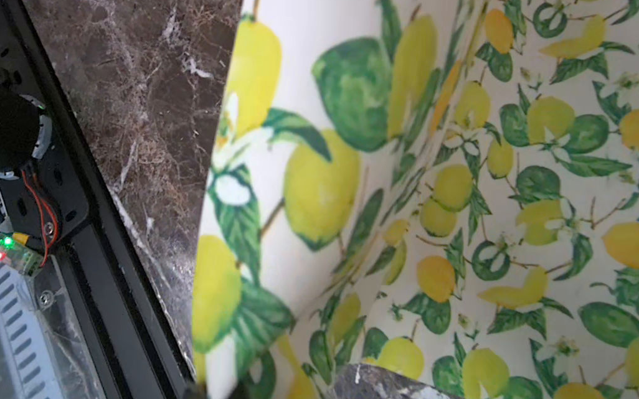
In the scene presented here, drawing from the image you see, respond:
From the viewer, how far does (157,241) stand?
0.947ft

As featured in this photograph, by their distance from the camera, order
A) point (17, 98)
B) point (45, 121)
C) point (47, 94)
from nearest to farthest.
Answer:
point (17, 98), point (45, 121), point (47, 94)

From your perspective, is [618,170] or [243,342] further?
[618,170]

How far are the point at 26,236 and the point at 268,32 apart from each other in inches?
12.01

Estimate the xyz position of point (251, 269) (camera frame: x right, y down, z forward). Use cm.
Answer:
(-1.4, 1.3, 8.3)

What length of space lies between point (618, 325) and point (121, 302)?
11.09 inches

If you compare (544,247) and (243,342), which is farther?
(544,247)

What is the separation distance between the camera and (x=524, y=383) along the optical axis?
24.8 cm

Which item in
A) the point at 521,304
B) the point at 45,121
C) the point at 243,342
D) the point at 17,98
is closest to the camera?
the point at 243,342

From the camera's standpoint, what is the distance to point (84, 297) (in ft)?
0.938

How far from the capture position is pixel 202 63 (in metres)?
0.311

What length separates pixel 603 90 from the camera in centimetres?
27.2

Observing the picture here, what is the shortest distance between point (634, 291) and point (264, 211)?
0.763ft

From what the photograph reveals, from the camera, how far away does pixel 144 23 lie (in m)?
0.326

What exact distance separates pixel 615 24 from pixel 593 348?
0.166 meters

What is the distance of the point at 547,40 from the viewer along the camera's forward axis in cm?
28.0

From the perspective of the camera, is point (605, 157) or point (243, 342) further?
point (605, 157)

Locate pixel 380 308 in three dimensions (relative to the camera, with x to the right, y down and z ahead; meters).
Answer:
(0.030, 0.057, 0.258)

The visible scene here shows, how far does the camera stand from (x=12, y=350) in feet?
0.928

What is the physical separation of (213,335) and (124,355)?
9.27 inches

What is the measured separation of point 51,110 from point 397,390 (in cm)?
32.1

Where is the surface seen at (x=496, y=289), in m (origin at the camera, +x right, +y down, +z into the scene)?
(0.088, 0.044, 0.257)

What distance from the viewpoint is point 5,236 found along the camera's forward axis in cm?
28.0
